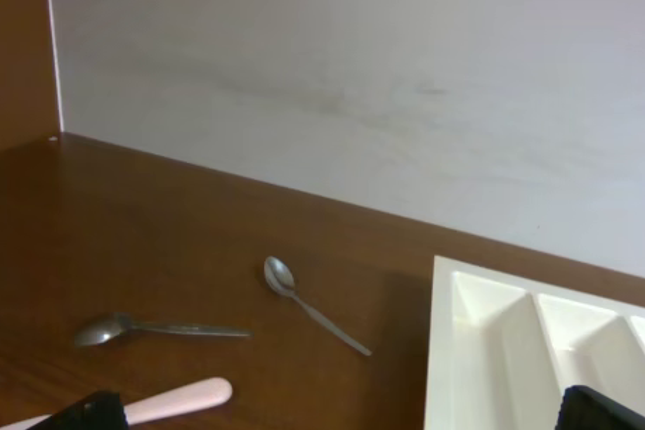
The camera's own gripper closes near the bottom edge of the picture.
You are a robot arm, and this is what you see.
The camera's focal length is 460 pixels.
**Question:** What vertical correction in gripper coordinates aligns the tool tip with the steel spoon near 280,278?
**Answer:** 14.6 centimetres down

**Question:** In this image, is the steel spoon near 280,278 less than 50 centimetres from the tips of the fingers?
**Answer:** yes

